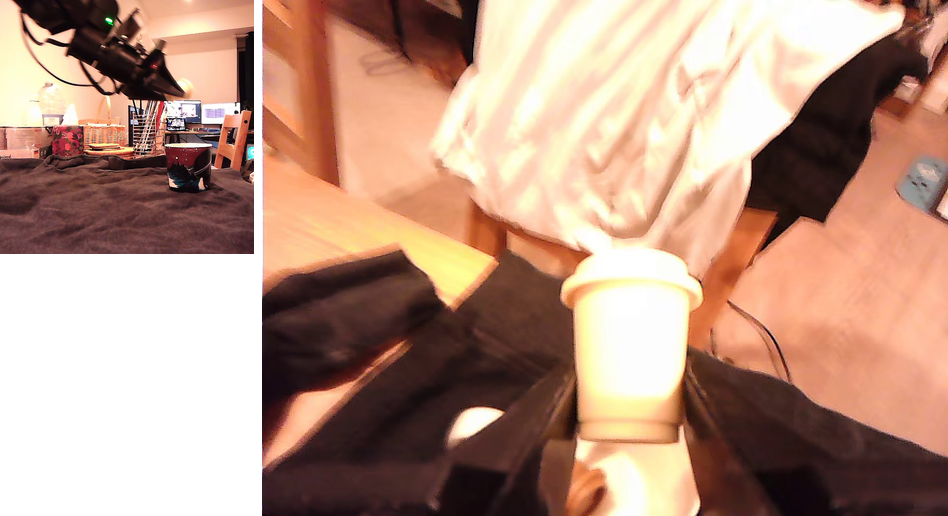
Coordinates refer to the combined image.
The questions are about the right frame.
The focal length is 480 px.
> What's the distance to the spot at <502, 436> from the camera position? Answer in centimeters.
8.6 centimeters from the camera.
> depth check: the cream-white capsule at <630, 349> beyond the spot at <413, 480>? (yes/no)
yes
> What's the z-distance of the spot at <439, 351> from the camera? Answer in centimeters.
About 28.6 centimeters.
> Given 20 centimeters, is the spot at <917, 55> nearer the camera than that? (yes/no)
no
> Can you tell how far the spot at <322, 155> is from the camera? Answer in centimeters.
It's 57.4 centimeters away.
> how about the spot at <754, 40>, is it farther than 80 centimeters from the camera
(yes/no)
no
